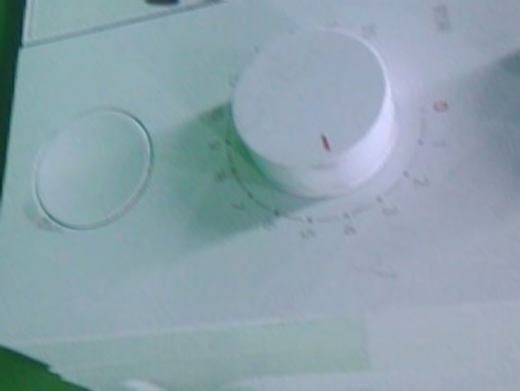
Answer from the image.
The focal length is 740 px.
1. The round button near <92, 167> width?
roughly 3.4 cm
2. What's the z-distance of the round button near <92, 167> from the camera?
roughly 19.5 cm
